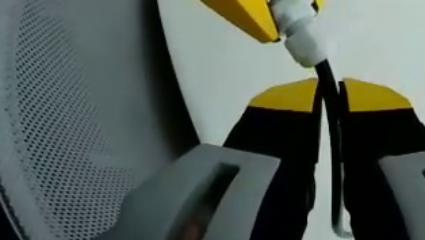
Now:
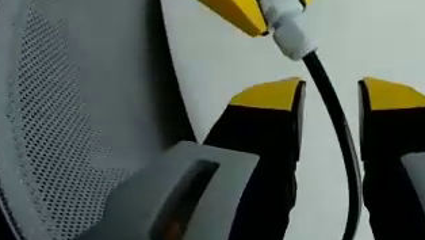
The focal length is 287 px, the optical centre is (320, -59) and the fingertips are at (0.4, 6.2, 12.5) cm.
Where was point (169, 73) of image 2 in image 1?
[166, 68]
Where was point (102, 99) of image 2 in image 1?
[99, 94]
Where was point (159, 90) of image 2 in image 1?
[155, 84]
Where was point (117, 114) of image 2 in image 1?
[114, 110]
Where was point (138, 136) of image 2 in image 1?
[138, 133]
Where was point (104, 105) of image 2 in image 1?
[102, 100]
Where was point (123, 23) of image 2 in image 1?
[119, 18]
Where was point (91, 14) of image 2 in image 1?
[87, 7]
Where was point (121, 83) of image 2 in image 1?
[118, 78]
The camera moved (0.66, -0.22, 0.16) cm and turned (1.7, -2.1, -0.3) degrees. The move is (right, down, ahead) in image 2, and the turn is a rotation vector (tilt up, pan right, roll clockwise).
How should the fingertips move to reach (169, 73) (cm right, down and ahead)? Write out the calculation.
Same point in image 1: (166, 68)
Lens distortion: too large to triangulate
Depth ~ 25.9 cm
Right of the camera ~ -16.5 cm
Down from the camera ~ 14.6 cm
Offset = (right, down, depth) - fingertips = (-16.5, 14.6, 25.9) - (0.4, 6.2, 12.5) = (-16.9, 8.4, 13.4) cm
If I closed now, would that point be between the fingertips? no
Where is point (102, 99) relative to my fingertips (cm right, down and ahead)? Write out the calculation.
Same point in image 1: (99, 94)
Lens distortion: too large to triangulate
Depth ~ 16.3 cm
Right of the camera ~ -18.7 cm
Down from the camera ~ 13.6 cm
Offset = (right, down, depth) - fingertips = (-18.7, 13.6, 16.3) - (0.4, 6.2, 12.5) = (-19.1, 7.4, 3.8) cm
If I closed now, would that point be between the fingertips? no
